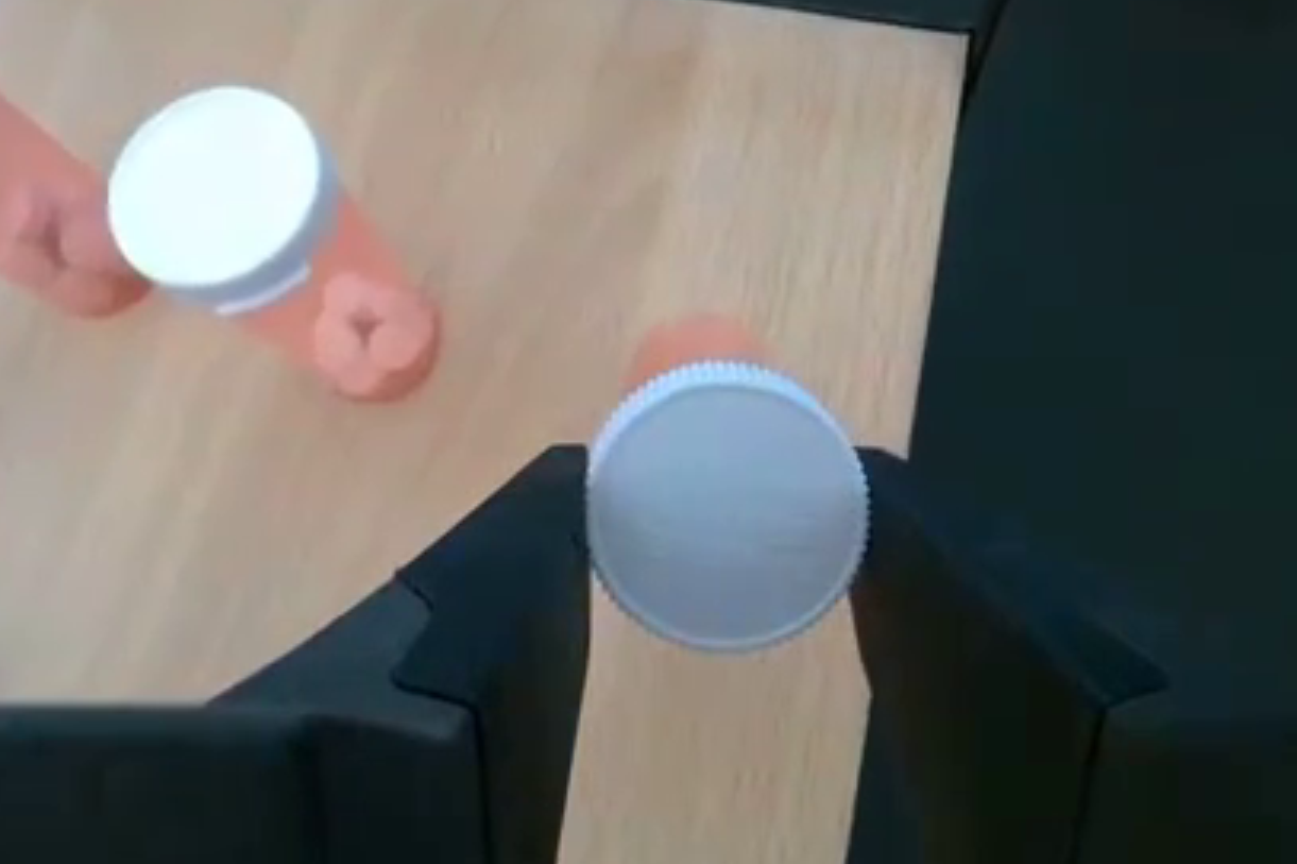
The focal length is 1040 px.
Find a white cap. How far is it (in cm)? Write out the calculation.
Location: (728, 479)
Edges: (728, 365), (728, 648)
Apparent size = 648 - 365 = 283 px
Real size ≈ 2.8 cm
Depth = focal length × real size / apparent size = 1040 × 2.8 / 283 = 10.3 cm
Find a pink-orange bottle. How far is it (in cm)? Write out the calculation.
Location: (240, 224)
Edges: (239, 321), (331, 168)
Apparent size = √((331 - 239)² + (321 - 168)²) = 179 px
Real size ≈ 2.2 cm
Depth = focal length × real size / apparent size = 1040 × 2.2 / 179 = 12.8 cm
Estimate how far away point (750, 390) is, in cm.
10.1
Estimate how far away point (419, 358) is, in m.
0.172
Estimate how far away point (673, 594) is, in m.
0.102
